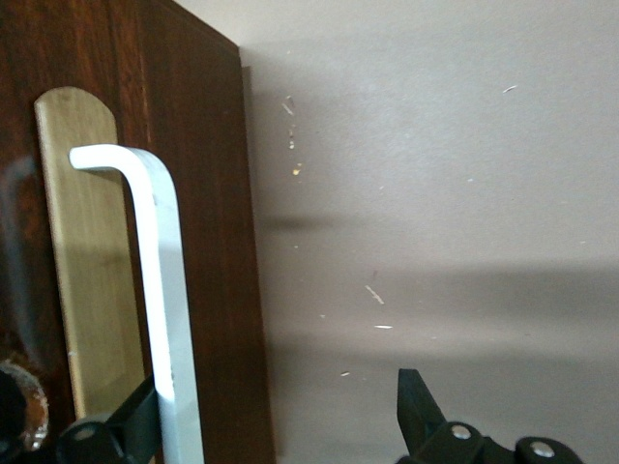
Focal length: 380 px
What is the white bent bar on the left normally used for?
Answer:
Pulling something open or shut
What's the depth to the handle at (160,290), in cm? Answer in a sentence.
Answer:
Along the camera's viewing axis, the handle at (160,290) is 12.7 cm out.
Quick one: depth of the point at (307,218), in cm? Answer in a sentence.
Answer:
The range from the camera to the point at (307,218) is 26.2 cm.
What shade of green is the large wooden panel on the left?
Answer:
It's dark brown, not green
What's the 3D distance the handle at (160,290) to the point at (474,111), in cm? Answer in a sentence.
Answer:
Measured in 3D, the distance from the handle at (160,290) to the point at (474,111) is 19.6 cm.
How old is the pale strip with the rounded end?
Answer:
I can't tell its age from the photo.
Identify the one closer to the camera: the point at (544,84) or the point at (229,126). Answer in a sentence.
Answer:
For the point at (544,84) versus the point at (229,126), closer to the camera is the point at (544,84).
